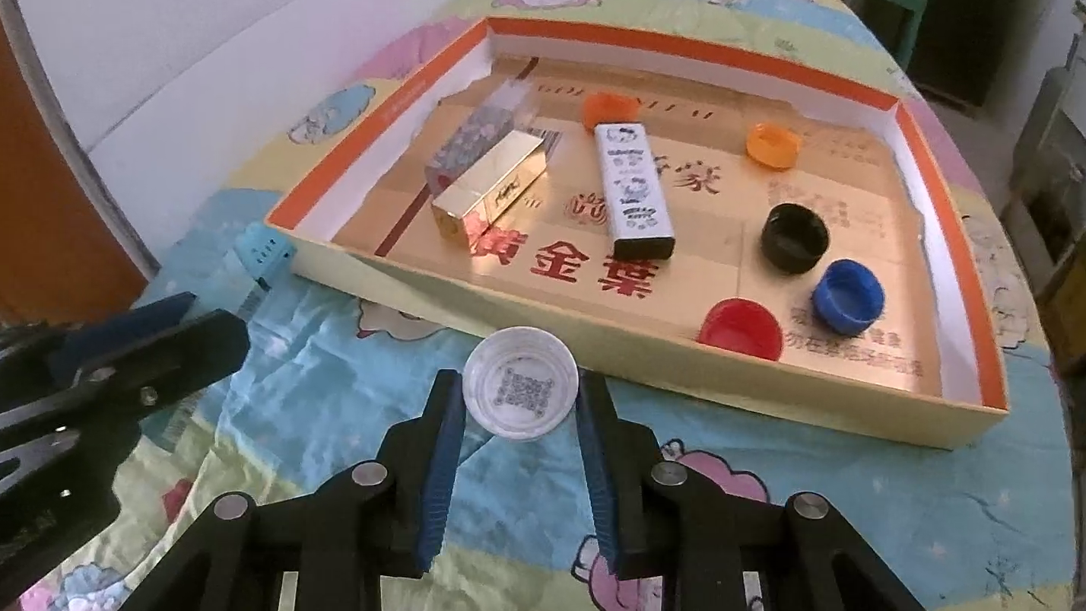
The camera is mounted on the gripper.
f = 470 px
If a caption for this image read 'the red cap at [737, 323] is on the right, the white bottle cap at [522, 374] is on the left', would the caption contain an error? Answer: no
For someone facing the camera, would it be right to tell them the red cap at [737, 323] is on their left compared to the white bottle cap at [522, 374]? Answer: yes
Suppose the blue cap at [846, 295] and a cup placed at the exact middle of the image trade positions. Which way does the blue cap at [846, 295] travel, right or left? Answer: left
